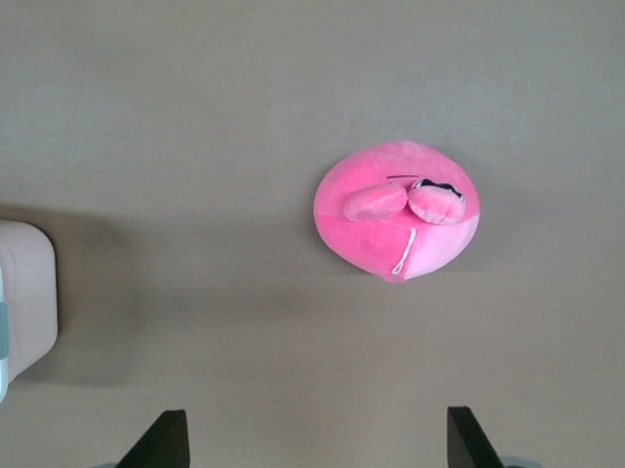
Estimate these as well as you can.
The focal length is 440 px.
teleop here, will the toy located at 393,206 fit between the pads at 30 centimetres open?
Yes.
